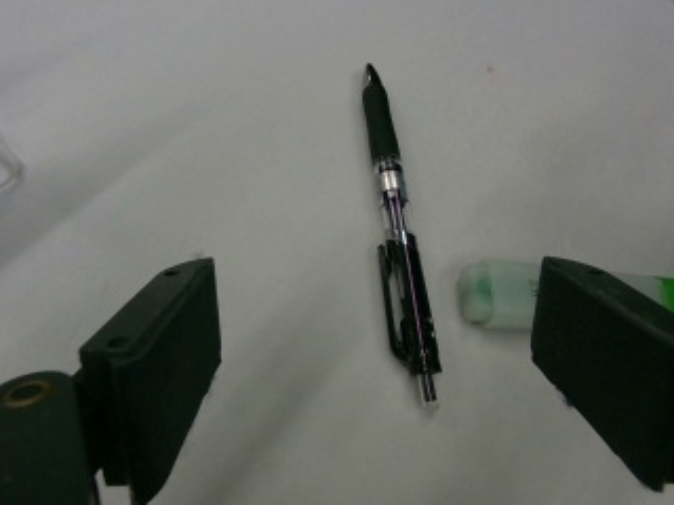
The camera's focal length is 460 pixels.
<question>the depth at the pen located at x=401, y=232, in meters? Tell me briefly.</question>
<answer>Roughly 0.175 m from the viewpoint.</answer>
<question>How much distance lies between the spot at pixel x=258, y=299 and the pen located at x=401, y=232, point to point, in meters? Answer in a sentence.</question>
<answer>I get 0.059 m.</answer>
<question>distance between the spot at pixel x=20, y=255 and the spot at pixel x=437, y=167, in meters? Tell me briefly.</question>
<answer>Somewhere around 0.162 m.</answer>
